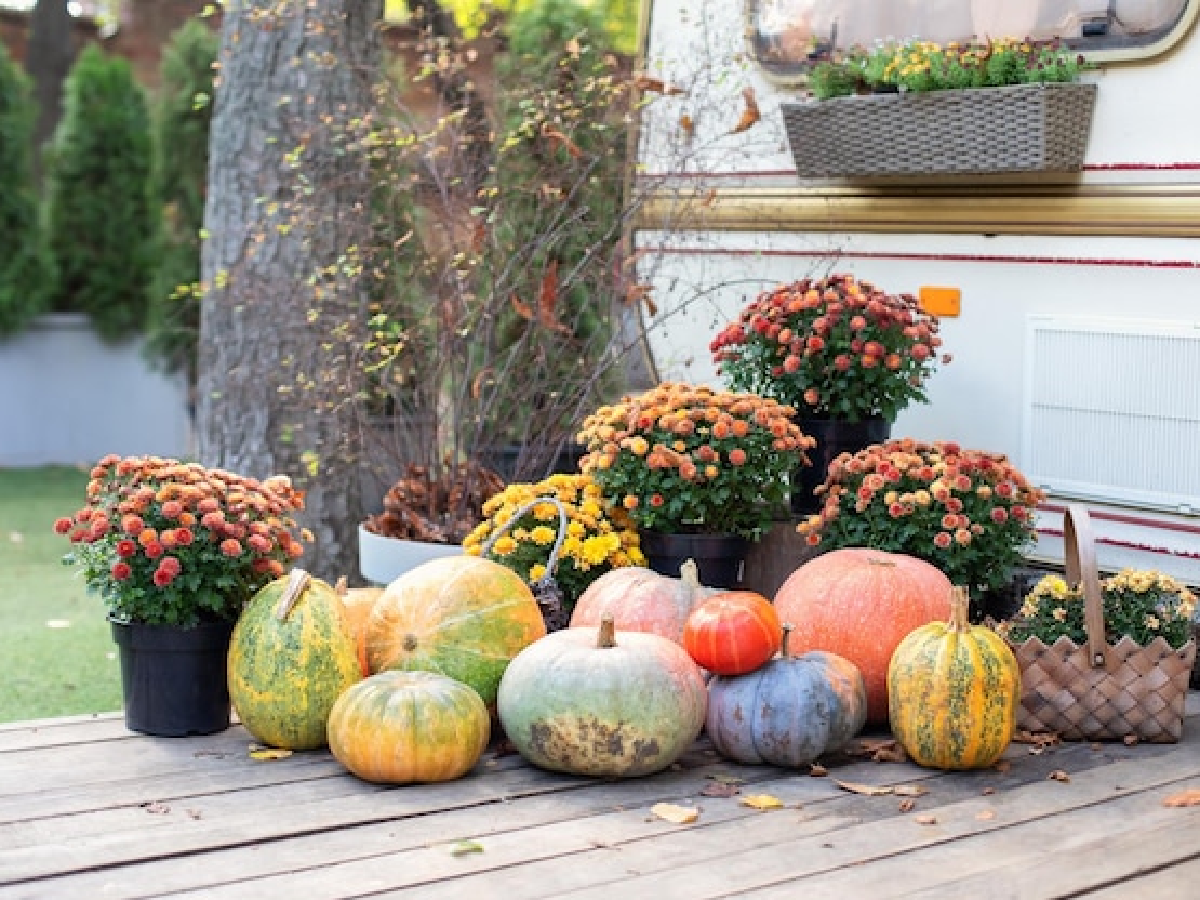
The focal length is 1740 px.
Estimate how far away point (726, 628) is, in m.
4.324
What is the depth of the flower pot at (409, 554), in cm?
584.8
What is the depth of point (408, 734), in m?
4.074
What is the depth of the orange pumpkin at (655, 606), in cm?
473.0
